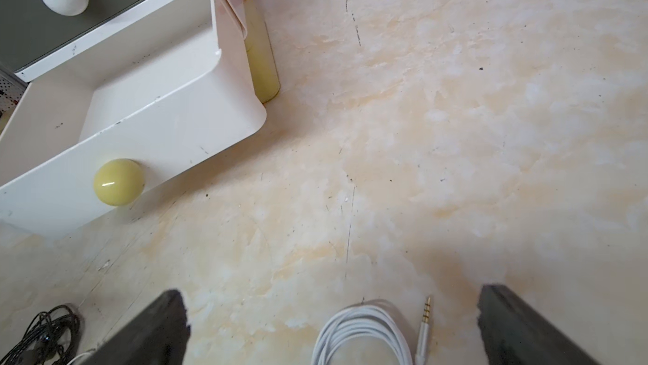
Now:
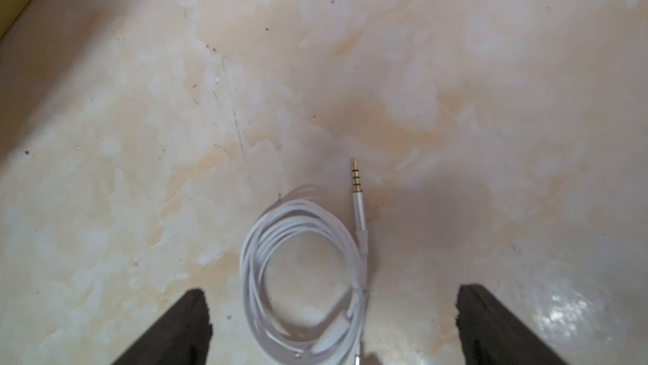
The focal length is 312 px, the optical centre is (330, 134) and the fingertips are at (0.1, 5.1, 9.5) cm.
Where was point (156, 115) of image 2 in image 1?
[298, 206]
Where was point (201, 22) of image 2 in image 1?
[348, 160]
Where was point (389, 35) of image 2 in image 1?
[477, 217]
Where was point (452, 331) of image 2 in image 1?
out of view
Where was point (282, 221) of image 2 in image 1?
[360, 319]
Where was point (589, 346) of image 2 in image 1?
out of view
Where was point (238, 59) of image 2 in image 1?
[365, 192]
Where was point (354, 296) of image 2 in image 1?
out of view
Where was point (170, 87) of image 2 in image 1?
[314, 191]
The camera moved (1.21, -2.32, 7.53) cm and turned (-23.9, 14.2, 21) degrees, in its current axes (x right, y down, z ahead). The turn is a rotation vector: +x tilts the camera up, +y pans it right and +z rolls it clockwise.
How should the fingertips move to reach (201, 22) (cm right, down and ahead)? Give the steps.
Same point in image 1: (348, 160)
Lens distortion: small
Corrected for the turn = (348, 160) rotated by (23.9, -14.2, -21) degrees = (253, 34)
Parallax in x = 253 − 201 = 52 px
Pixels from centre = 253 − 330 = -77 px
Depth = (focal length × move right − pixels from centre × move ahead) / parallax = (312 × 1.21 − (-77) × 7.53) / 52 = (377.52 − (-579.81)) / 52 = 957.33 / 52 = 18.4 cm
Right of the camera ≈ -7.6 cm
Down from the camera ≈ -6.2 cm
Offset = (right, down, depth) − fingertips = (-7.6, -6.2, 18.4) − (0.1, 5.1, 9.5) = (-7.7, -11.3, 8.9) cm
Between the fingers? no
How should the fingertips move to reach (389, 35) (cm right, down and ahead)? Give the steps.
Same point in image 1: (477, 217)
Lens distortion: small, but non-square pixels can throw off triangulation
Depth by eye ≈ 15.7 cm
Right of the camera ≈ 2.9 cm
Down from the camera ≈ -4.6 cm
Offset = (right, down, depth) − fingertips = (2.9, -4.6, 15.7) − (0.1, 5.1, 9.5) = (2.8, -9.7, 6.2) cm
Between the fingers? no
